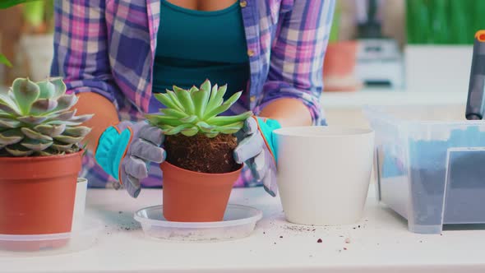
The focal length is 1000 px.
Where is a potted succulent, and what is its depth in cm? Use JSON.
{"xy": [197, 152], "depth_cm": 129.3}
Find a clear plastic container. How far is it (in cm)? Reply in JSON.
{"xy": [200, 230], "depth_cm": 128.4}
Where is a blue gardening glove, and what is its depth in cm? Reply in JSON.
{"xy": [259, 150], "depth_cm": 135.8}
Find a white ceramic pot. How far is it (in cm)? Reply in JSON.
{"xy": [324, 173], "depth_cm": 135.0}
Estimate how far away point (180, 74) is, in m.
1.909
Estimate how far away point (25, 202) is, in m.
1.243
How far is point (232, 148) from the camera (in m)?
1.315
